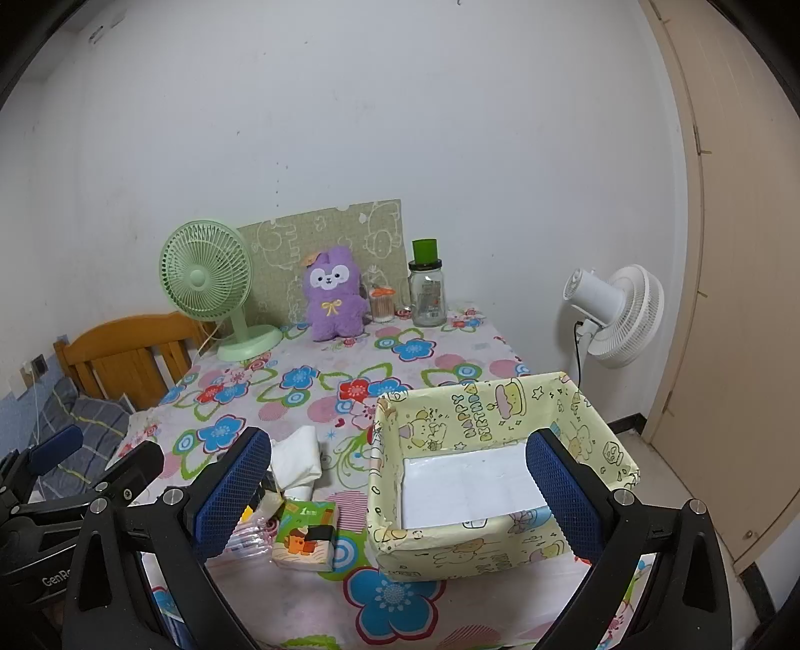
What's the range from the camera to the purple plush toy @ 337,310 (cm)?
65.0 cm
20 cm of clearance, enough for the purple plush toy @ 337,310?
yes
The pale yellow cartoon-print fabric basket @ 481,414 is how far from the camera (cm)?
29.7 cm
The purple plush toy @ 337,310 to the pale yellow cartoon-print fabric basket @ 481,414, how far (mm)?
436 mm
